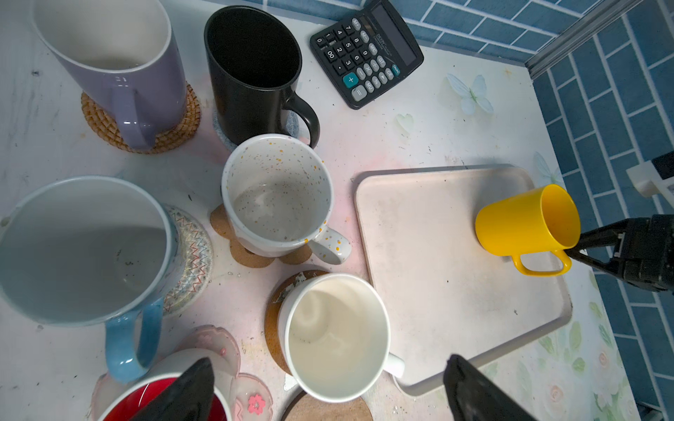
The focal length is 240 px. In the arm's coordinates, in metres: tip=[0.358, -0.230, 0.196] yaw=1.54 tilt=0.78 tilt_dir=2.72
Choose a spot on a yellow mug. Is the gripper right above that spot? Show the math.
Yellow mug: pixel (532, 222)
Going straight down, the gripper lands at: (288, 335)
Gap right in the picture ≈ 0.322 m
Gap up in the picture ≈ 0.106 m
Picture right, in the arm's axes = (cos(yaw), sin(yaw)) = (cos(1.54), sin(1.54)) = (0.031, 1.000)
Picture up, in the arm's axes = (-sin(yaw), cos(yaw)) = (-1.000, 0.031)
Move = gap right × picture right + gap up × picture up = 0.322 × (0.031, 1.000) + 0.106 × (-1.000, 0.031) = (-0.096, 0.325) m
Target = tip + move = (0.358, -0.230) + (-0.096, 0.325) = (0.262, 0.095) m
Length of the move = √((-0.096)² + 0.325²) = 0.339 m
Lined up (within 0.02 m)? 0.339 ≥ 0.02, so no
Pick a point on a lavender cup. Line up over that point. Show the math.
Lavender cup: pixel (111, 40)
Going straight down, the gripper lands at: (288, 335)
Gap right in the picture ≈ -0.163 m
Gap up in the picture ≈ 0.244 m
Picture right, in the arm's axes = (cos(yaw), sin(yaw)) = (cos(1.54), sin(1.54)) = (0.031, 1.000)
Picture up, in the arm's axes = (-sin(yaw), cos(yaw)) = (-1.000, 0.031)
Move = gap right × picture right + gap up × picture up = -0.163 × (0.031, 1.000) + 0.244 × (-1.000, 0.031) = (-0.249, -0.155) m
Target = tip + move = (0.358, -0.230) + (-0.249, -0.155) = (0.109, -0.385) m
Length of the move = √((-0.249)² + (-0.155)²) = 0.293 m
Lined up before the move (within 0.02 m)? 0.293 ≥ 0.02, so no
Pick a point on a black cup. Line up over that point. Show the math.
Black cup: pixel (253, 54)
Going straight down, the gripper lands at: (288, 335)
Gap right in the picture ≈ -0.037 m
Gap up in the picture ≈ 0.247 m
Picture right, in the arm's axes = (cos(yaw), sin(yaw)) = (cos(1.54), sin(1.54)) = (0.031, 1.000)
Picture up, in the arm's axes = (-sin(yaw), cos(yaw)) = (-1.000, 0.031)
Move = gap right × picture right + gap up × picture up = -0.037 × (0.031, 1.000) + 0.247 × (-1.000, 0.031) = (-0.248, -0.029) m
Target = tip + move = (0.358, -0.230) + (-0.248, -0.029) = (0.110, -0.259) m
Length of the move = √((-0.248)² + (-0.029)²) = 0.250 m
Lined up before the move (within 0.02 m)? 0.250 ≥ 0.02, so no
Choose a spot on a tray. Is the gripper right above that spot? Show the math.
Tray: pixel (464, 306)
Going straight down, the gripper lands at: (288, 335)
Gap right in the picture ≈ 0.289 m
Gap up in the picture ≈ 0.005 m
Picture right, in the arm's axes = (cos(yaw), sin(yaw)) = (cos(1.54), sin(1.54)) = (0.031, 1.000)
Picture up, in the arm's axes = (-sin(yaw), cos(yaw)) = (-1.000, 0.031)
Move = gap right × picture right + gap up × picture up = 0.289 × (0.031, 1.000) + 0.005 × (-1.000, 0.031) = (0.004, 0.289) m
Target = tip + move = (0.358, -0.230) + (0.004, 0.289) = (0.362, 0.059) m
Length of the move = √(0.004² + 0.289²) = 0.289 m
Lined up (within 0.02 m)? 0.289 ≥ 0.02, so no
